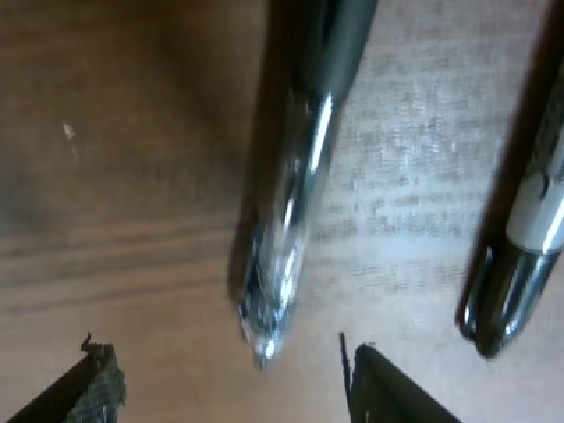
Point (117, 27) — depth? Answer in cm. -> about 7.4 centimetres
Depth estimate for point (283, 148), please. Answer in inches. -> about 3.6 inches
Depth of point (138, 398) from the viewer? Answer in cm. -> about 15.3 centimetres
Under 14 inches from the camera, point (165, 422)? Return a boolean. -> true
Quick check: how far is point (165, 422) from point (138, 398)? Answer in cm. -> about 2.1 centimetres
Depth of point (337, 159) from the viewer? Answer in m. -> about 0.099 metres
